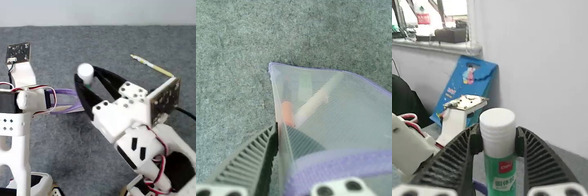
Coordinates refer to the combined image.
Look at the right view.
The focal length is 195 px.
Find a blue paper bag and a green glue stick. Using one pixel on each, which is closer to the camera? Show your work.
Blue paper bag: at (465, 85), depth ≈ 69.7 cm
Green glue stick: at (497, 135), depth ≈ 11.1 cm
Depths: 11.1 < 69.7
Answer: green glue stick
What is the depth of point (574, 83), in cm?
50.7
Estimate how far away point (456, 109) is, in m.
0.211
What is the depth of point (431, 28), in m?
1.019
